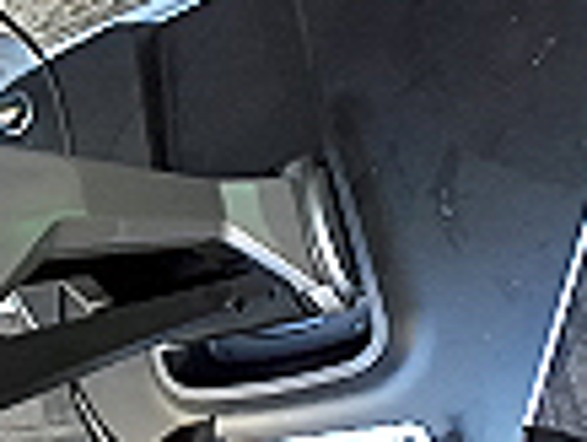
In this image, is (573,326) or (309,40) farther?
(573,326)

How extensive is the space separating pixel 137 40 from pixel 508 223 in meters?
0.43

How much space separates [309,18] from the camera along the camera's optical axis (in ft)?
1.46

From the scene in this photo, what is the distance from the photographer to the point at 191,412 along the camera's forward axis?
0.43 meters

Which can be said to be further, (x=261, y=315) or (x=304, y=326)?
(x=304, y=326)

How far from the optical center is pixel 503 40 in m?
0.38

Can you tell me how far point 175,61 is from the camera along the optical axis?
1.778 feet

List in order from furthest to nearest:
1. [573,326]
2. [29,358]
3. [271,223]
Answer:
[573,326] → [271,223] → [29,358]

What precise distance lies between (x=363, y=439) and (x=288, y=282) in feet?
0.55

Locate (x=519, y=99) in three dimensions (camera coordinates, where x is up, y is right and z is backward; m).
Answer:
(0.095, 0.177, -0.368)

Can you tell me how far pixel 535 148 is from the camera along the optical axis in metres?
0.36

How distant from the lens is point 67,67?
548 mm

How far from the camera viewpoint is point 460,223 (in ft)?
1.22

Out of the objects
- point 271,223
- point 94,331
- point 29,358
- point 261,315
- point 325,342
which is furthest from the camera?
point 325,342

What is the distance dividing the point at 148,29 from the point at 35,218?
0.47 metres

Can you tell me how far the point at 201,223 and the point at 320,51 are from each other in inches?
10.48

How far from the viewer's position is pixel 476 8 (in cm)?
38.7

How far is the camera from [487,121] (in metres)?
0.37

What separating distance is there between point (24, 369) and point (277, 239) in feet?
0.55

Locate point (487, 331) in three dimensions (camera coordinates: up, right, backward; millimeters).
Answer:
(-84, 147, -357)

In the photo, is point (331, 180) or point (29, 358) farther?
point (331, 180)

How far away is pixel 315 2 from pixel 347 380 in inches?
13.47

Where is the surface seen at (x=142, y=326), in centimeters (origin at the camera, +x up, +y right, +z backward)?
(-4.2, -6.0, -18.7)
